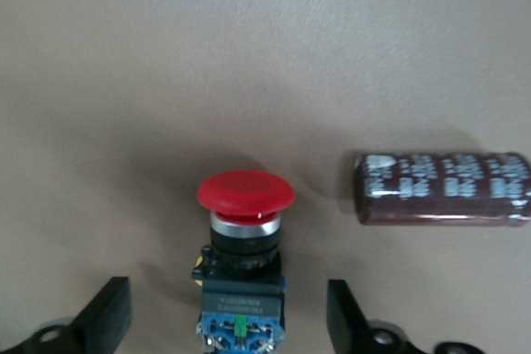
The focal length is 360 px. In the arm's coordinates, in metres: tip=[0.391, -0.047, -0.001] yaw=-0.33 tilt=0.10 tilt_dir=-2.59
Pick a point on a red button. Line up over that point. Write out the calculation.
Red button: pixel (243, 260)
Spot straight below the gripper: (232, 290)
Error right in the picture ≈ 0.008 m
Error up in the picture ≈ 0.024 m
Picture right, in the arm's axes = (cos(yaw), sin(yaw)) = (cos(-0.33), sin(-0.33)) = (0.946, -0.324)
Picture up, in the arm's axes = (-sin(yaw), cos(yaw)) = (0.324, 0.946)
Move = error right × picture right + error up × picture up = 0.008 × (0.946, -0.324) + 0.024 × (0.324, 0.946) = (0.015, 0.020) m
New position = tip + move = (0.391, -0.047) + (0.015, 0.020) = (0.406, -0.027) m
Length of the move = √(0.015² + 0.020²) = 0.025 m
Lined up to begin with (within 0.02 m)? 0.025 ≥ 0.02, so no
